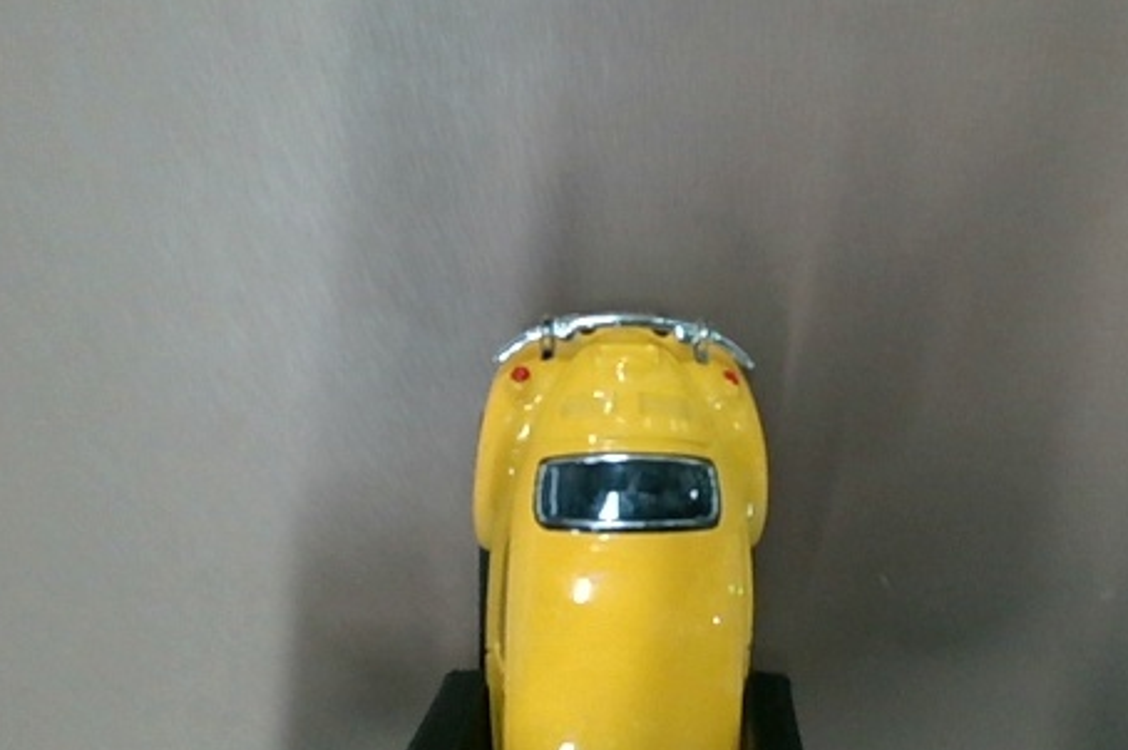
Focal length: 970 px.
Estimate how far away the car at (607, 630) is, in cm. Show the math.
Physical size: about 4.0 cm
Opposite edges: (483, 629), (752, 632)
Apparent size = sqrt((752 - 483)^2 + (632 - 629)^2) = 269 px
Distance = focal length * physical size / apparent size = 970 * 4.0 / 269 = 14.4 cm
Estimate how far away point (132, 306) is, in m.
0.150
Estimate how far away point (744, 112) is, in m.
0.154
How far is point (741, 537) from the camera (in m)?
0.143
